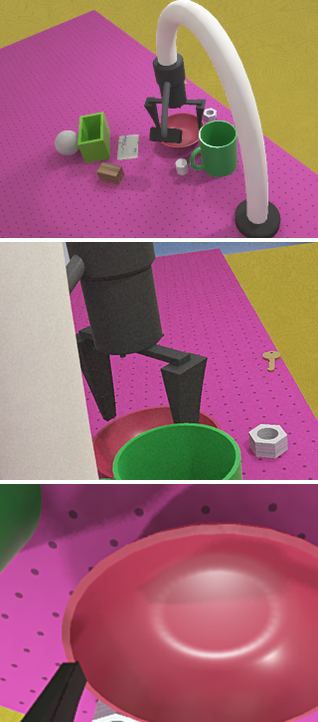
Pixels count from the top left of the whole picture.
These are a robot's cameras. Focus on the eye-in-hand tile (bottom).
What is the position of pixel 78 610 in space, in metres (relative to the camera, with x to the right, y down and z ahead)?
(-0.029, 0.003, 0.124)

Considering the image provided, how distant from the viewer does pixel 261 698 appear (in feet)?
0.546

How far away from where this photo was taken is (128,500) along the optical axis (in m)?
0.128

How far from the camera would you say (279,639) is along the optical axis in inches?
6.19

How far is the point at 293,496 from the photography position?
0.116 meters

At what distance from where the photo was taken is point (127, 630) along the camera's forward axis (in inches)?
6.25

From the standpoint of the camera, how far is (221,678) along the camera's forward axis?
0.176 m

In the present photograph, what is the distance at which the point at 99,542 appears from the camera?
0.465 ft

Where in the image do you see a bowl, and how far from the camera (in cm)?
(218, 628), 16.0 cm

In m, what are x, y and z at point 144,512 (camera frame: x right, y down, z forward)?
(-0.005, -0.036, 0.130)

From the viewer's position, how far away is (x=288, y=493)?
0.116 meters
